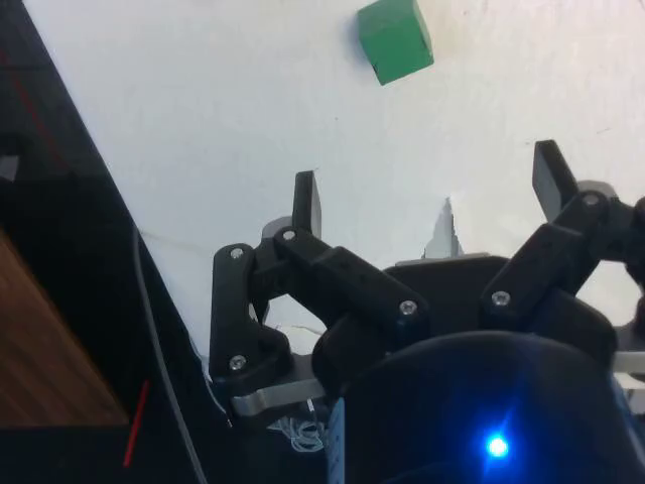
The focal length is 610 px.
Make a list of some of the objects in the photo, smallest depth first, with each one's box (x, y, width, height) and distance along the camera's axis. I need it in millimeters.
1. green cube: [358, 0, 75, 85], 504 mm
2. brown wooden board: [0, 231, 128, 197], 1025 mm
3. white cable bundle: [267, 416, 60, 37], 1059 mm

